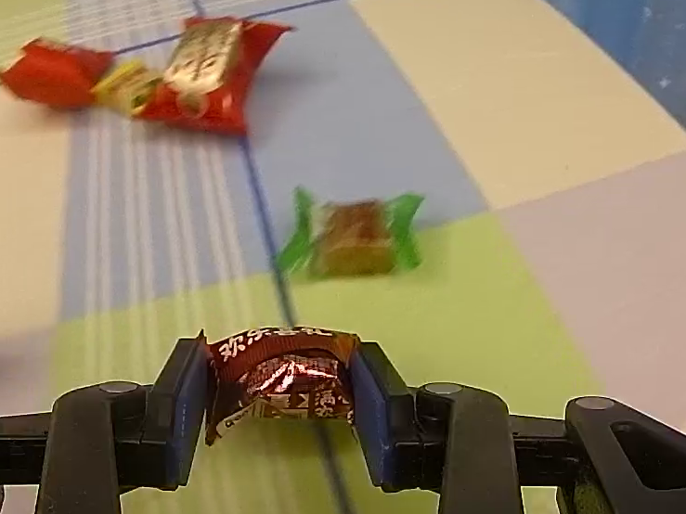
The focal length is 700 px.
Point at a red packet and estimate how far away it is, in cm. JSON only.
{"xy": [214, 58], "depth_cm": 27.3}
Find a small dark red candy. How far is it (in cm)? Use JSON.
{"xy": [55, 75], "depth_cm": 29.4}
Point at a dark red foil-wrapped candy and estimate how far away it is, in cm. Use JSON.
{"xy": [266, 372], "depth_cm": 13.8}
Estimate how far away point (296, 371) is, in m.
0.137
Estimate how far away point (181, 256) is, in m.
0.231
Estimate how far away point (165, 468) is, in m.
0.092
